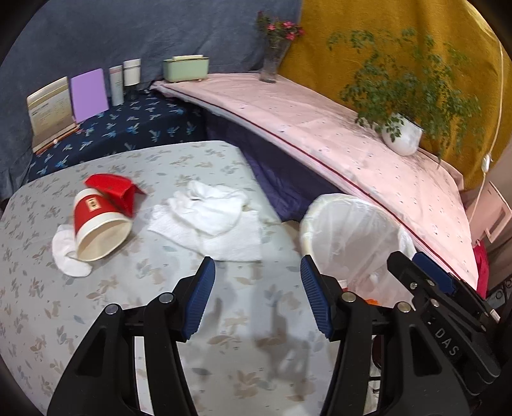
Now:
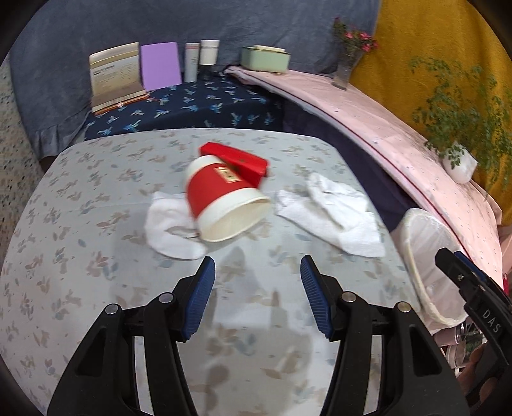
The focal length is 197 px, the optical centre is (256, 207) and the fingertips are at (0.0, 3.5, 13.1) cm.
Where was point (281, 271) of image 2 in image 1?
[145, 282]
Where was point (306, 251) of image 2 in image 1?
[170, 262]
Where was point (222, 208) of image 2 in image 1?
[82, 234]
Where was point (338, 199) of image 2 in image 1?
[203, 204]
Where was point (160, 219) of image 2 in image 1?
[60, 247]
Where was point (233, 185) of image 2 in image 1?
[93, 213]
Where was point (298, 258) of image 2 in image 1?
[162, 269]
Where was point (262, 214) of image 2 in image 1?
[126, 233]
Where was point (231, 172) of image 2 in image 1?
[96, 201]
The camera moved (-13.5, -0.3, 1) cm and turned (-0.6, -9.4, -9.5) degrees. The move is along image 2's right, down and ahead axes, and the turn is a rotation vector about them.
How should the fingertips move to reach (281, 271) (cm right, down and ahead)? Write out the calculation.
In image 1: (145, 282)
Lens distortion: too large to triangulate
Depth ≈ 20.0 cm
Right of the camera ≈ 2.6 cm
Down from the camera ≈ 6.7 cm
From the fingertips = (right, down, depth) - fingertips = (2.6, 6.7, 20.0) - (0.0, 3.5, 13.1) = (2.6, 3.2, 6.9) cm
Would closing now pinch that exact spot? no
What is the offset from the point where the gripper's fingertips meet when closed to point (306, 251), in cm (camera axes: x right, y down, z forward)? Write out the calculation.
In image 1: (170, 262)
Lens distortion: too large to triangulate
Depth ≈ 22.1 cm
Right of the camera ≈ 5.8 cm
Down from the camera ≈ 5.1 cm
From the fingertips = (right, down, depth) - fingertips = (5.8, 5.1, 22.1) - (0.0, 3.5, 13.1) = (5.8, 1.6, 9.0) cm
Would closing now pinch that exact spot? no
